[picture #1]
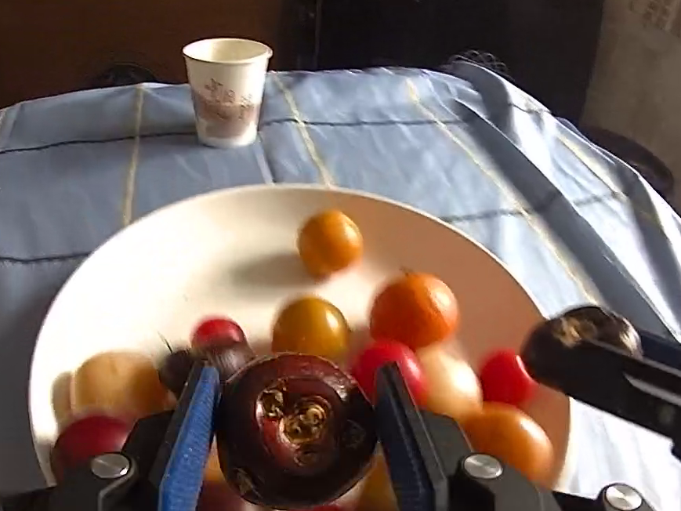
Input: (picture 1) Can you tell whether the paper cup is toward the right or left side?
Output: left
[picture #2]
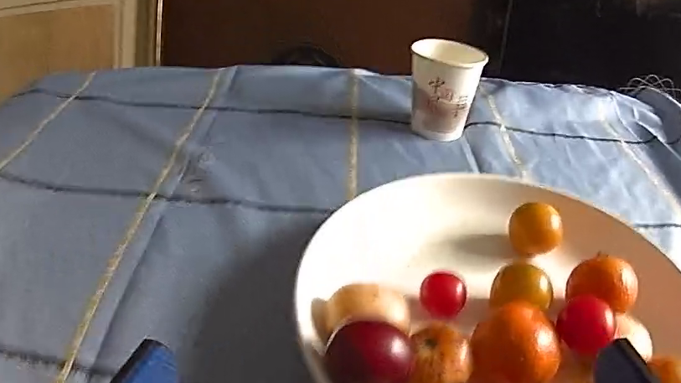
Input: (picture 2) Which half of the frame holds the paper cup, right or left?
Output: right
